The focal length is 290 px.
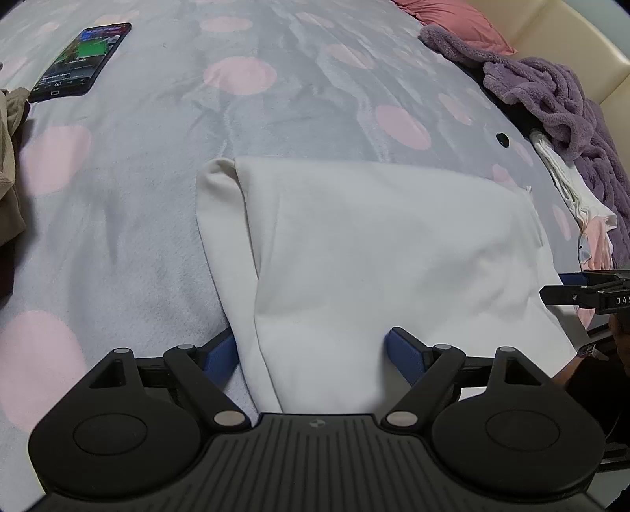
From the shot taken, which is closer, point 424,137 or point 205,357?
point 205,357

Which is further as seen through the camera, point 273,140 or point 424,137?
point 424,137

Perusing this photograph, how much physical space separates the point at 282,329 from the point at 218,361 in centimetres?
3.9

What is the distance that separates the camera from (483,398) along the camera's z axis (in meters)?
0.059

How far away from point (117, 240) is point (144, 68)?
19.3cm

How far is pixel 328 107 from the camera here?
0.812ft

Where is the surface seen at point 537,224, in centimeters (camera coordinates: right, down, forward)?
(24.4, -4.3, 25.4)

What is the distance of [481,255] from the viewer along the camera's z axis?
0.192m

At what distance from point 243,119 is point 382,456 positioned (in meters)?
0.231

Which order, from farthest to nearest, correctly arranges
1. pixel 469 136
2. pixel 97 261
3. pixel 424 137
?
pixel 469 136 > pixel 424 137 > pixel 97 261

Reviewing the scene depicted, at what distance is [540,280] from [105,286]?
0.351m

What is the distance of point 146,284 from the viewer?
137mm

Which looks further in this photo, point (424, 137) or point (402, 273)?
point (424, 137)

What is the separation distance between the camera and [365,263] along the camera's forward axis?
0.537 feet

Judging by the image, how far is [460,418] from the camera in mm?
54

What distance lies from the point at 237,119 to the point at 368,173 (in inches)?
4.40

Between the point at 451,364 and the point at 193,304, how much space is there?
123mm

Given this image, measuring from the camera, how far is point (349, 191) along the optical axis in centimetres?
17.1

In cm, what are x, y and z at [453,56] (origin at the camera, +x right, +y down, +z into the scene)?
(33.3, -50.2, 52.3)

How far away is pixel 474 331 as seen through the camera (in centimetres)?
17.3

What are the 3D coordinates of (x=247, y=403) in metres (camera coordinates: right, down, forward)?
(-0.034, 0.070, 0.131)

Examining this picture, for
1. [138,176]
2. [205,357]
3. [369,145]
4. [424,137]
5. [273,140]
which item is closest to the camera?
[205,357]

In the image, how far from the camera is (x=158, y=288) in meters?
0.139
